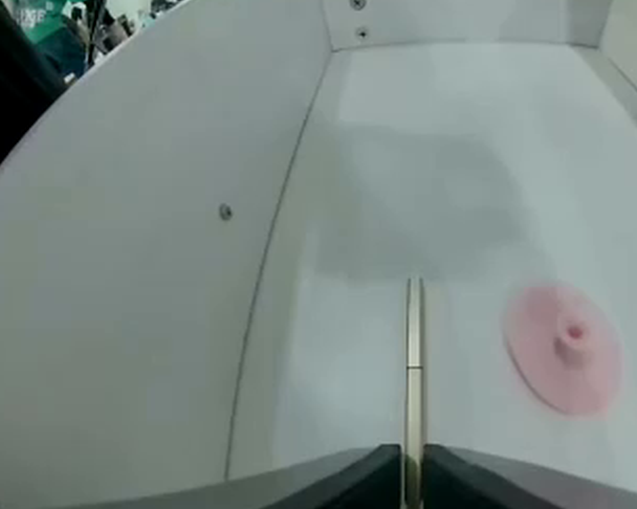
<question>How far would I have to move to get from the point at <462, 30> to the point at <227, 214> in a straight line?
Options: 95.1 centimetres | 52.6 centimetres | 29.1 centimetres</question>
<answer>29.1 centimetres</answer>
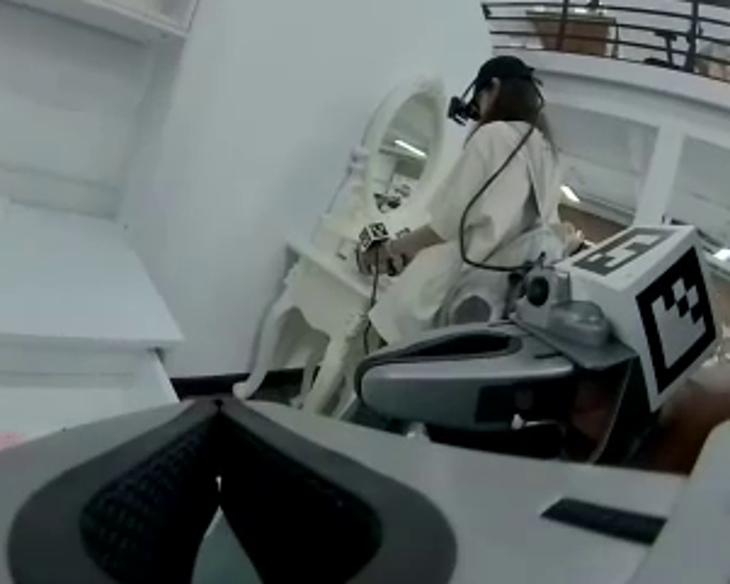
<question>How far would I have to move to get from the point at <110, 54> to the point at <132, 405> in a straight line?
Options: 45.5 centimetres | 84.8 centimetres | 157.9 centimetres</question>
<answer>84.8 centimetres</answer>
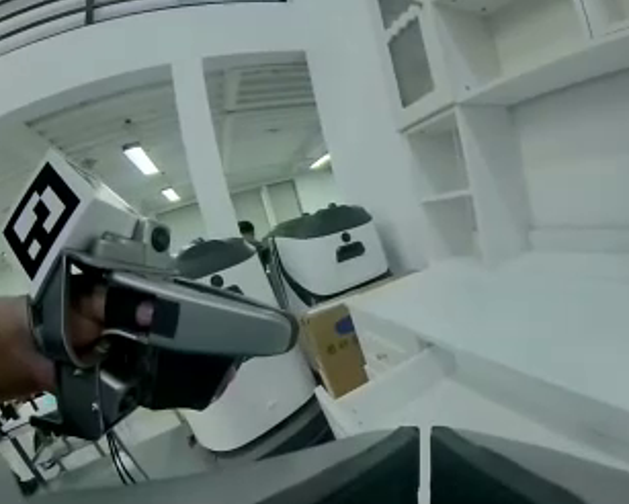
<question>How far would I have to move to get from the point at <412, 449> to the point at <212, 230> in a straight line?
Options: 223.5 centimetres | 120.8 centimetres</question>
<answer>223.5 centimetres</answer>
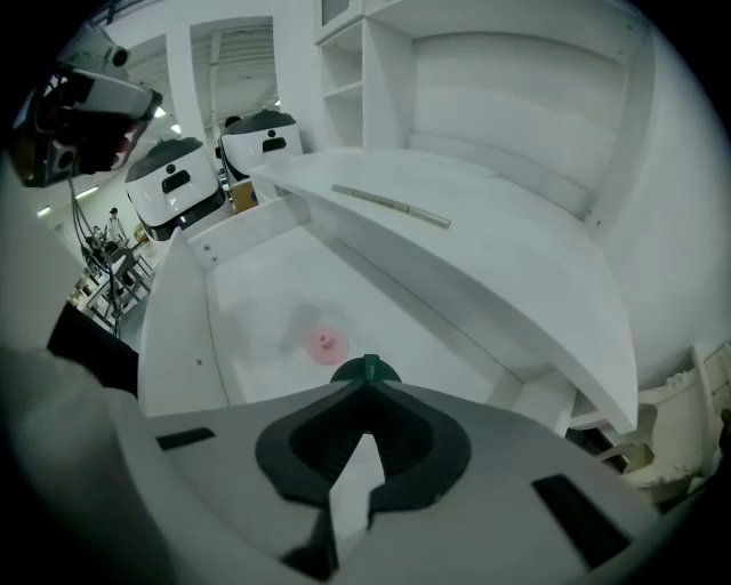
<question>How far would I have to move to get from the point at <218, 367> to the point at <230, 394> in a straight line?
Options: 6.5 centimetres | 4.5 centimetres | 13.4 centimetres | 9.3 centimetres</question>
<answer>4.5 centimetres</answer>
